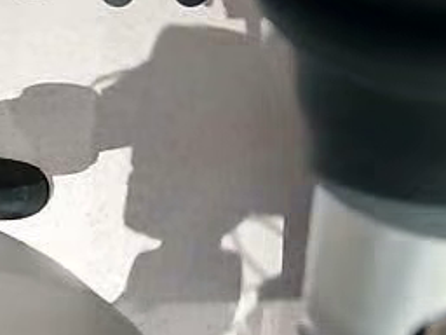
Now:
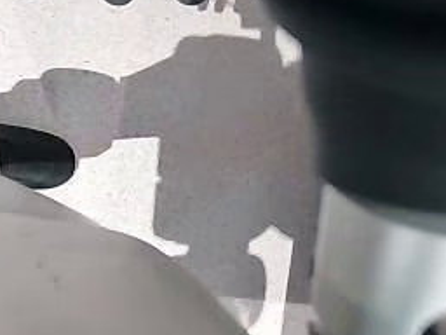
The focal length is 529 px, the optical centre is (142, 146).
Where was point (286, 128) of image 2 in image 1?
[263, 126]
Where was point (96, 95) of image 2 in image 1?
[66, 112]
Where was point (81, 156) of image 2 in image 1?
[61, 175]
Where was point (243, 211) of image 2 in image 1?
[228, 213]
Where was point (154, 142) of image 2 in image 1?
[130, 154]
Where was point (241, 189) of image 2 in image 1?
[224, 193]
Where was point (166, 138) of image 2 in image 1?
[142, 149]
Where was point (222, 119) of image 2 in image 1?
[197, 124]
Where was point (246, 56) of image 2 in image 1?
[215, 58]
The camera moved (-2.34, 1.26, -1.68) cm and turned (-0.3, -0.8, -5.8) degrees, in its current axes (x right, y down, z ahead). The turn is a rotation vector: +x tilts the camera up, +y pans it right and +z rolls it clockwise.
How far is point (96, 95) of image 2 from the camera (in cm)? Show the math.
In image 1: (66, 112)
Lens distortion: small
With the camera's turn undone = (66, 112) rotated by (0.3, 0.8, 5.8) degrees = (77, 102)
Shift in x = 77 - 96 = -19 px
Pixels from centre = 77 - 142 = -65 px
Depth = (focal length * move right - pixels from centre * move ahead) / shift = (529 * (-2.34) - (-65) * (-1.68)) / (-19) = (-1237.86 - 109.2) / (-19) = -1347.06 / (-19) = 70.9 cm
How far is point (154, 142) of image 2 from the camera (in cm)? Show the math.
In image 1: (130, 154)
Lens distortion: small
With the camera's turn undone = (130, 154) rotated by (0.3, 0.8, 5.8) degrees = (137, 150)
Shift in x = 137 - 154 = -17 px
Pixels from centre = 137 - 142 = -5 px
Depth = (focal length * move right - pixels from centre * move ahead) / shift = (529 * (-2.34) - (-5) * (-1.68)) / (-17) = (-1237.86 - 8.4) / (-17) = -1246.26 / (-17) = 73.3 cm
